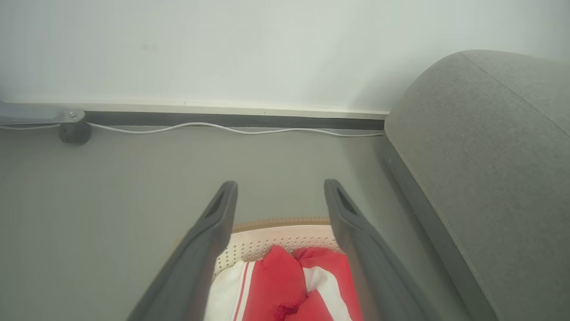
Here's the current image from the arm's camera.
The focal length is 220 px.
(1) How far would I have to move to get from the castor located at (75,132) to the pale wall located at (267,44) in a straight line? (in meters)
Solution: Just about 0.509 m.
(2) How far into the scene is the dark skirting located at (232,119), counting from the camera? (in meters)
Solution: 0.638 m.
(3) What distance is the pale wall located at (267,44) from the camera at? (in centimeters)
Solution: I'd estimate 49.4 cm.
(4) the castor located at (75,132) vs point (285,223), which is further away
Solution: That's the castor located at (75,132).
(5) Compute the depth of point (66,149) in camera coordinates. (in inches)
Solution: Somewhere near 20.2 in.
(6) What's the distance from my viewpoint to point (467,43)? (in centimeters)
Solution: It's 56.7 cm away.
